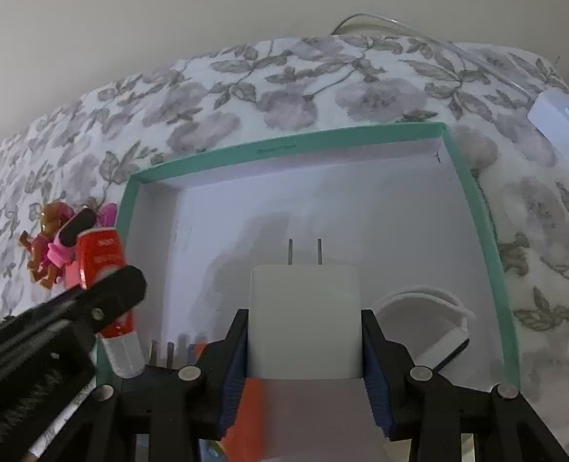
Input: Is the spot at (207, 203) more than 40 centimetres from where the picture was taken? Reply YES or NO.
Output: NO
Input: What depth does the camera see the spot at (213, 161) at?
Output: about 20.2 centimetres
Input: Give the depth of the spot at (147, 197) relative to the camera.
Output: about 21.7 centimetres
Input: Can you tell me which is farther away, the spot at (446, 326) or the spot at (508, 402)?
Output: the spot at (446, 326)
